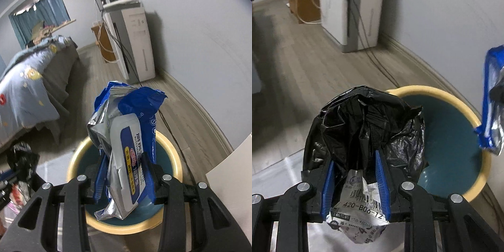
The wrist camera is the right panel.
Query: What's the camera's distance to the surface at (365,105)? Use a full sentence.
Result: In camera coordinates, the surface at (365,105) has a depth of 5.3 in.
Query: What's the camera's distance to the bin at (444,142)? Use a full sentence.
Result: In camera coordinates, the bin at (444,142) has a depth of 16.7 in.
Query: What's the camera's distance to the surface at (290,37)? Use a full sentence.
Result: In camera coordinates, the surface at (290,37) has a depth of 35.9 in.
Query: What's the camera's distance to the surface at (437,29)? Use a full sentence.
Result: In camera coordinates, the surface at (437,29) has a depth of 23.8 in.
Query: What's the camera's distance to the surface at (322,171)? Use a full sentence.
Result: In camera coordinates, the surface at (322,171) has a depth of 3.6 in.
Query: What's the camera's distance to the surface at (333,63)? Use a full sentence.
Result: In camera coordinates, the surface at (333,63) has a depth of 30.7 in.
